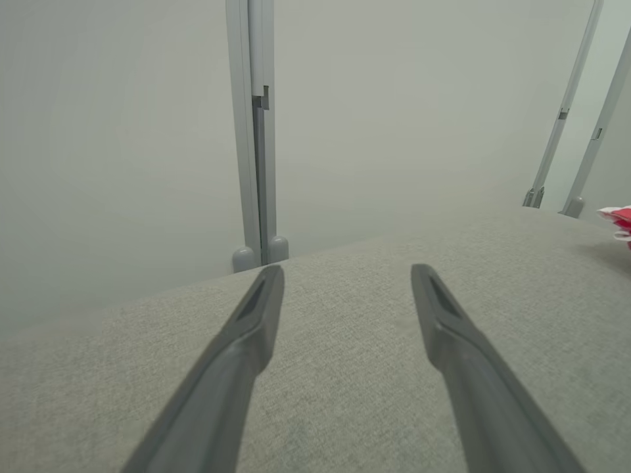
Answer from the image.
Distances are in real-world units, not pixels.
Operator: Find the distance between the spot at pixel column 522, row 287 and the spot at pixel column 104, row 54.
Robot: The segment joining the spot at pixel column 522, row 287 and the spot at pixel column 104, row 54 has a length of 20.3 inches.
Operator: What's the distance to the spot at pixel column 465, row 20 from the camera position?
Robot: The distance between the lens and the spot at pixel column 465, row 20 is 25.2 inches.
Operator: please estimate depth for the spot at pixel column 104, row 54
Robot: The distance from the camera to the spot at pixel column 104, row 54 is 15.9 inches.
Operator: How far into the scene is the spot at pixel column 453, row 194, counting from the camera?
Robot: The spot at pixel column 453, row 194 has a depth from the camera of 33.6 inches.
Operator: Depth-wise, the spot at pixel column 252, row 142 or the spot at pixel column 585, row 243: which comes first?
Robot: Comparing the spot at pixel column 252, row 142 with the spot at pixel column 585, row 243, the nearer to the camera is the spot at pixel column 585, row 243.
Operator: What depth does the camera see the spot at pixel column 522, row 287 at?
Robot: The spot at pixel column 522, row 287 is at a depth of 10.3 inches.
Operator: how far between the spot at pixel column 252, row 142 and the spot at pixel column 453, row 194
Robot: Measured point to point, the spot at pixel column 252, row 142 and the spot at pixel column 453, row 194 are 22.5 inches apart.
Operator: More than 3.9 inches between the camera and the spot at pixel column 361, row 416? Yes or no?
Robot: Yes.
